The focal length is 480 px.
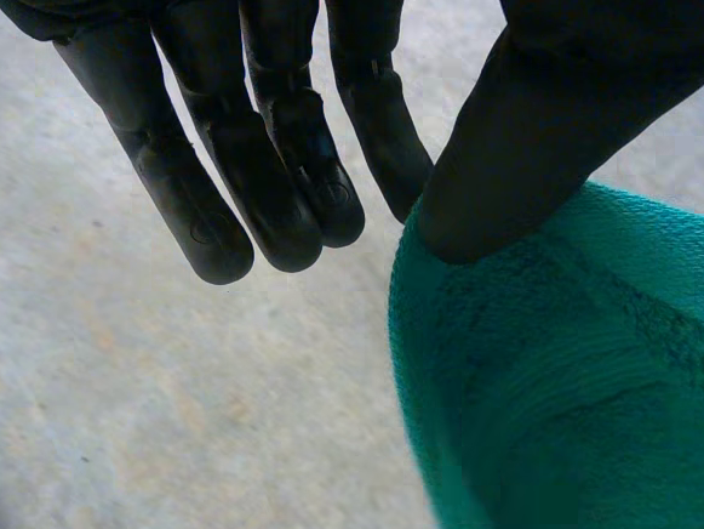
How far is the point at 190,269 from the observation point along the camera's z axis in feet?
2.226

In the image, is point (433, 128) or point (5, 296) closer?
point (5, 296)

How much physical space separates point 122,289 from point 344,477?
0.405 metres

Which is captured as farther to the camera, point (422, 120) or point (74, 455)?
point (422, 120)

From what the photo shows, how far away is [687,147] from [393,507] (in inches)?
30.17

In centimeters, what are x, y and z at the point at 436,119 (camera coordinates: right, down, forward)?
(13.8, -23.6, 78.0)

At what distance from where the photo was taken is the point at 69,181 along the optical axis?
2.265ft

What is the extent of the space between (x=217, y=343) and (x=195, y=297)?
0.073m

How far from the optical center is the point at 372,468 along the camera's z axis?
0.644m

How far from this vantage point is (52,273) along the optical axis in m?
0.660

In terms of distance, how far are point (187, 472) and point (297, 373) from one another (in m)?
0.194

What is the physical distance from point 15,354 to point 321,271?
17.05 inches

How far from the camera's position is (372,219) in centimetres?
72.4

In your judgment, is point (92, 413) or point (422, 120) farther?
point (422, 120)

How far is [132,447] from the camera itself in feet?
2.038

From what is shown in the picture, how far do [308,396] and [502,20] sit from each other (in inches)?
28.23

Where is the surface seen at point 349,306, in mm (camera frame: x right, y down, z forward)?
(-4, 61, 691)

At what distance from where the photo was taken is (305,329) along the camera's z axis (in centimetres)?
67.7

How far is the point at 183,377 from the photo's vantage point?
25.47 inches

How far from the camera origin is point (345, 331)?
0.682m

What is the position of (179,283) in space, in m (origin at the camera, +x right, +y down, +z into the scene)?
(-0.245, 0.027, 0.674)
